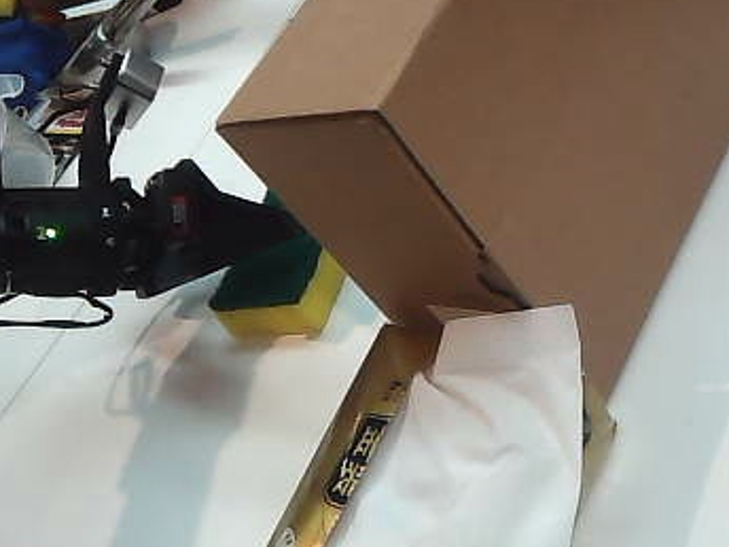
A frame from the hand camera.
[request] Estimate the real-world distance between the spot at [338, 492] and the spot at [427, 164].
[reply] 0.130 m
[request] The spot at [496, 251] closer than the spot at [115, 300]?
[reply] yes
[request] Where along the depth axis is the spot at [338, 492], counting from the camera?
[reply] 0.359 m
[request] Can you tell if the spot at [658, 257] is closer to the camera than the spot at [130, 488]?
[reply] yes
